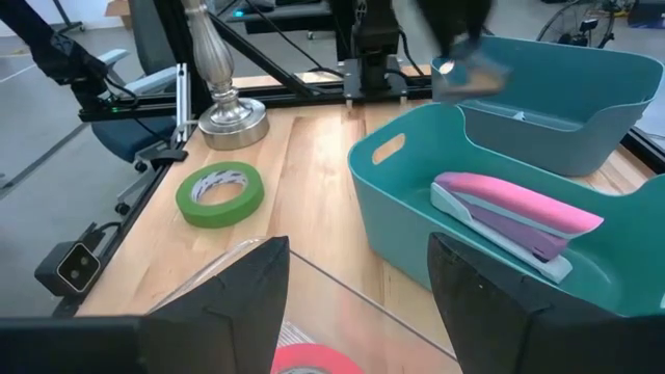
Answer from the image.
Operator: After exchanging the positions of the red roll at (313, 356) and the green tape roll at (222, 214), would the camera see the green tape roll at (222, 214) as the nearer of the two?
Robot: yes
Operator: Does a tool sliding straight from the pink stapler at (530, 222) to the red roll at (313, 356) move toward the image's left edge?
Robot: yes
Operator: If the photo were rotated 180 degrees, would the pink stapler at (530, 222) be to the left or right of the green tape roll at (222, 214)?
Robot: left
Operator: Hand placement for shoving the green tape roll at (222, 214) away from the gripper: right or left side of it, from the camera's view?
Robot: right
